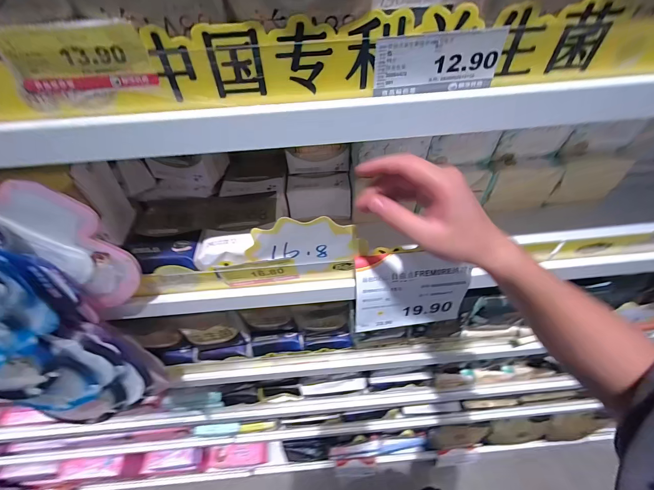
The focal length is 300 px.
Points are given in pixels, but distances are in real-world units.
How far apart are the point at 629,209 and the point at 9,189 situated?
99.2 centimetres

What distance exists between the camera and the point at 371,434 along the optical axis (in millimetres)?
1008

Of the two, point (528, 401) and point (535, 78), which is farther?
point (528, 401)

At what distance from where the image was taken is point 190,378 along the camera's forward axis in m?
0.581

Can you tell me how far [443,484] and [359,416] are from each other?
2.006ft

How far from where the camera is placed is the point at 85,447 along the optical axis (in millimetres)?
943

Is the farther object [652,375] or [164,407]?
[164,407]

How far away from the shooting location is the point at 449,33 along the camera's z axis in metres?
0.202

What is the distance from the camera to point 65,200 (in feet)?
0.898

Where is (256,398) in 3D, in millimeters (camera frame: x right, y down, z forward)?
(-166, 364, 720)

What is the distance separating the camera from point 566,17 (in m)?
0.200

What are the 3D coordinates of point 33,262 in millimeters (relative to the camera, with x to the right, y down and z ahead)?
(-268, 16, 278)

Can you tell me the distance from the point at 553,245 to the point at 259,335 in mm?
466

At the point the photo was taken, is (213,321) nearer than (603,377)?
No

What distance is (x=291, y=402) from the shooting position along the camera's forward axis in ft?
2.553

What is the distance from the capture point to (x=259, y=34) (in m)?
0.195

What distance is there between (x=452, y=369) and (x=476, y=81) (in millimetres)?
706

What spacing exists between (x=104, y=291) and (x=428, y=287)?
36.9 centimetres

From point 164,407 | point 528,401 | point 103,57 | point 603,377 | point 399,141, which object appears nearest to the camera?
point 103,57

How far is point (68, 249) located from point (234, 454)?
1175 mm

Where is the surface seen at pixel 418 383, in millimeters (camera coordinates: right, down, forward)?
(217, 328, 724)

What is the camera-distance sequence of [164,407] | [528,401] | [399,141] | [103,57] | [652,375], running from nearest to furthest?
[103,57] < [652,375] < [399,141] < [164,407] < [528,401]

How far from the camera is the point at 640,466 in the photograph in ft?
0.722
